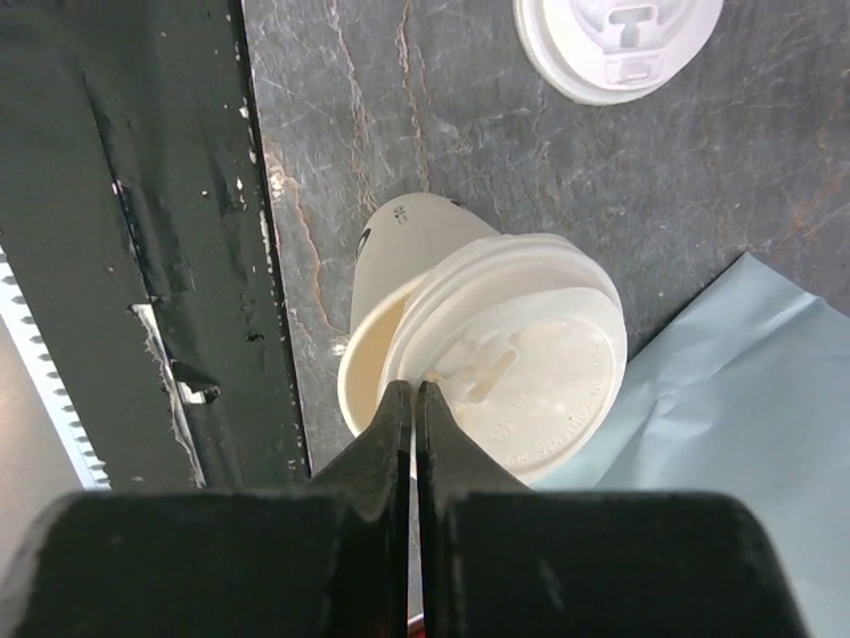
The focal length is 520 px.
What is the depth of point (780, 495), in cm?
21.3
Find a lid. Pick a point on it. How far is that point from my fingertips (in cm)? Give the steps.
Where the fingertips would meet: at (415, 392), depth ≈ 14.9 cm
Lid: at (606, 52), depth ≈ 21.3 cm
Forward = object depth − fingertip depth = 21.3 − 14.9 = 6.4 cm
Right of the fingertips ≈ 7.8 cm
Down from the fingertips ≈ -13.2 cm
Total distance = √(forward² + right² + down²) = √(6.4² + 7.8² + (-13.2)²) = 16.6 cm
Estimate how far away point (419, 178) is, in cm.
25.0
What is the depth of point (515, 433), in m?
0.17
